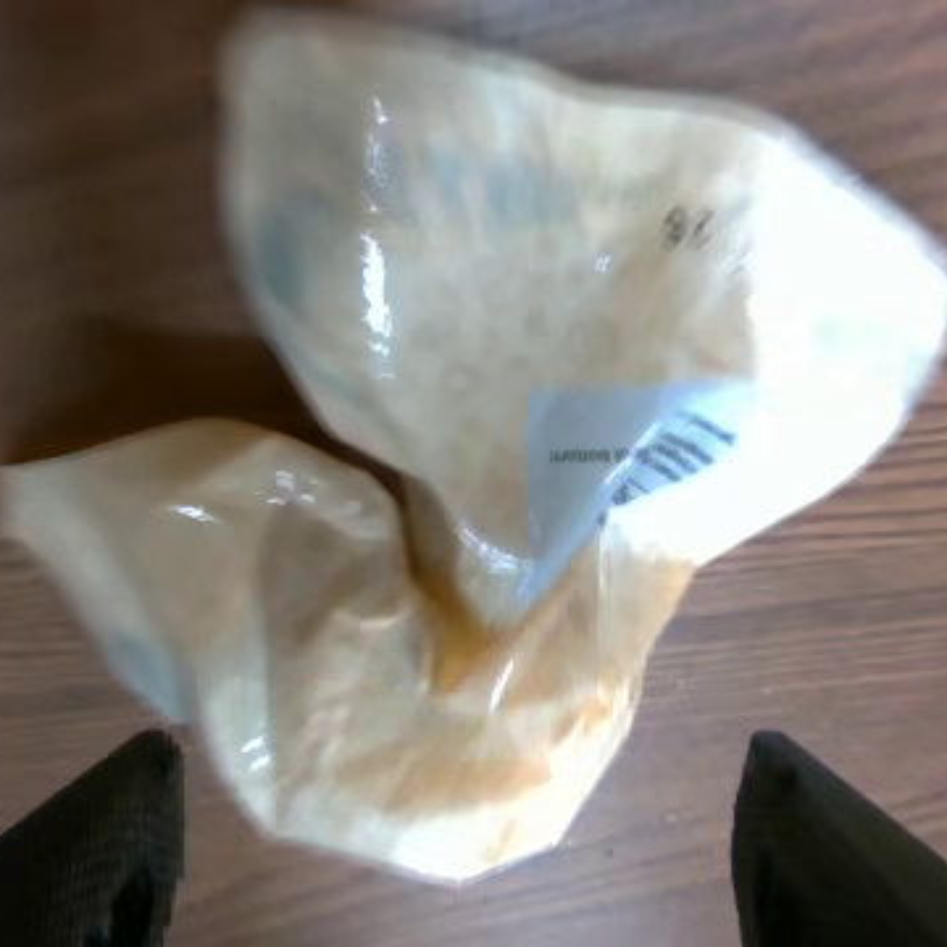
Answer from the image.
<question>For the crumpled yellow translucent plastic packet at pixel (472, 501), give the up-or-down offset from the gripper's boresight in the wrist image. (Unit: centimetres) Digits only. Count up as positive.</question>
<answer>1.5</answer>
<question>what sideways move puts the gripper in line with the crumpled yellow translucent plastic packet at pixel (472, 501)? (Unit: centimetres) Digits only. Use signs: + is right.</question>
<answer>0.4</answer>
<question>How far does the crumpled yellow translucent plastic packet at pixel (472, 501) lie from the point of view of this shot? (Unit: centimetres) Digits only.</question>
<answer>12.4</answer>
